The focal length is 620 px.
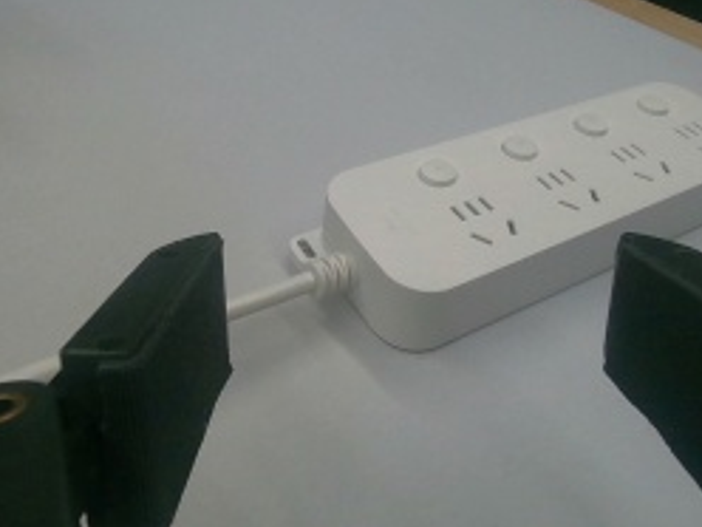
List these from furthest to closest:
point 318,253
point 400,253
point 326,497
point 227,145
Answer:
point 227,145, point 318,253, point 400,253, point 326,497

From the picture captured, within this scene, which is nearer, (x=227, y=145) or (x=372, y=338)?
(x=372, y=338)

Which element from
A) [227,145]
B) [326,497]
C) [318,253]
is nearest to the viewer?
[326,497]

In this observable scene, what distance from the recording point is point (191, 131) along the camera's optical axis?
29.0cm

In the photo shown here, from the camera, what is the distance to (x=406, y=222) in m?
0.21

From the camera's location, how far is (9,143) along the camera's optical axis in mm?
273

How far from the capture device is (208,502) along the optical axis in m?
0.17

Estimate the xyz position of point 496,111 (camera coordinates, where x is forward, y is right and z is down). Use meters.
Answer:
(0.325, 0.078, -0.081)

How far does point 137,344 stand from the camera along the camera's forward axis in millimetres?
69

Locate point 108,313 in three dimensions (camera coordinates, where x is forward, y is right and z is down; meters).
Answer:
(0.076, -0.030, 0.006)

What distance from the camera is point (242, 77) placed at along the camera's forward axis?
1.077ft

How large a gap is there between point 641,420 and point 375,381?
0.09 metres

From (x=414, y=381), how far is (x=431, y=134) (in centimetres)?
14.6

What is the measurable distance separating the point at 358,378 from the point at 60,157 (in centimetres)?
16.8

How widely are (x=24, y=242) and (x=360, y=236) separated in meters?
0.13

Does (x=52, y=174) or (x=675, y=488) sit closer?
(x=675, y=488)

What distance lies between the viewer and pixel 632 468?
0.19 m

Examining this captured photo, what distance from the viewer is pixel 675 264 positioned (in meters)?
0.09

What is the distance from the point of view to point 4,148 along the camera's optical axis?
0.887 feet

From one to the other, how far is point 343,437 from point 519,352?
70mm

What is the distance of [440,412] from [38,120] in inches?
9.00

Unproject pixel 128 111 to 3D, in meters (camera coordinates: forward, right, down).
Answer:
(0.298, -0.109, -0.075)

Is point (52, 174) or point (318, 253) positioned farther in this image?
point (52, 174)
